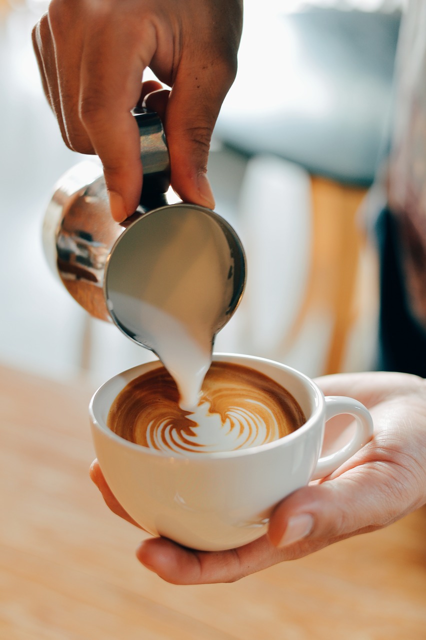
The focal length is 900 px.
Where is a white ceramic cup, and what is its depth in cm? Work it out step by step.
Position in the image: (226, 476)
Opposite edges: (112, 489), (371, 434)
Size in pixels = sqrt((371 - 112)^2 + (489 - 434)^2) = 265 px
True size: about 10.6 cm
Distance from the camera = focal length * true size / size in pixels = 900 * 10.6 / 265 = 36.0 cm
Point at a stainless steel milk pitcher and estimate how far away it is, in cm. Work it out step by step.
Position in the image: (102, 237)
Opposite edges: (45, 217), (244, 256)
Size in pixels = sqrt((244 - 45)^2 + (256 - 217)^2) = 203 px
True size: about 9.6 cm
Distance from the camera = focal length * true size / size in pixels = 900 * 9.6 / 203 = 42.6 cm
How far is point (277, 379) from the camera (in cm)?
42.0
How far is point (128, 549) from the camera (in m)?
0.422
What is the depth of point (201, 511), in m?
0.356
